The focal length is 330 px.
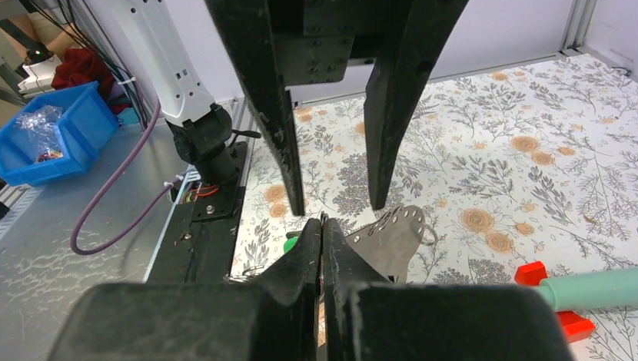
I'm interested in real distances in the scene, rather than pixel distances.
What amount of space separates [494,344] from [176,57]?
48.2cm

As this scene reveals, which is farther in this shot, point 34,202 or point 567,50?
point 567,50

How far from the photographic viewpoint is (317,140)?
2.089 ft

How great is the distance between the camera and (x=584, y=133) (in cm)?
50.7

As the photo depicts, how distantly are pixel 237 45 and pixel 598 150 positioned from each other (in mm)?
565

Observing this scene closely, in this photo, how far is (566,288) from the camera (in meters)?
0.31

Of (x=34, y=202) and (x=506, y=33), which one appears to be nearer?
(x=34, y=202)

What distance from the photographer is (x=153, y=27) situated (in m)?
0.40

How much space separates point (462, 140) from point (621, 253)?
0.853 ft

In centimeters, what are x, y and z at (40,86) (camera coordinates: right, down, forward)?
(-99.8, -33.7, 119.7)

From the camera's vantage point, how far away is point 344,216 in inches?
19.08

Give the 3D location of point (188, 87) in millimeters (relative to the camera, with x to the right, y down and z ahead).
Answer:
(-179, -127, 459)

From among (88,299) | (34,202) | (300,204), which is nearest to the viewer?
(88,299)

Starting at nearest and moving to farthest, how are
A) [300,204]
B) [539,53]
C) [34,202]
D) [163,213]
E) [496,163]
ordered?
[300,204] < [496,163] < [163,213] < [34,202] < [539,53]

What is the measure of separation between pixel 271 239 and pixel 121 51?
1.944ft

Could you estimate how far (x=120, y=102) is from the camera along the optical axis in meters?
0.86

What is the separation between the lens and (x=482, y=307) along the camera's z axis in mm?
32

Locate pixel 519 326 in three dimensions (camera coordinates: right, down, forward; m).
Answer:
(0.019, 0.014, 0.031)

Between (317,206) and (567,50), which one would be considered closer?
(317,206)

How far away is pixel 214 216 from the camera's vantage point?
1.738ft

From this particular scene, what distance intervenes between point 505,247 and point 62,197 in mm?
791

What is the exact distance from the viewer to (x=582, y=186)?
436 millimetres

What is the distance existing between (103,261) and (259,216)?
251mm
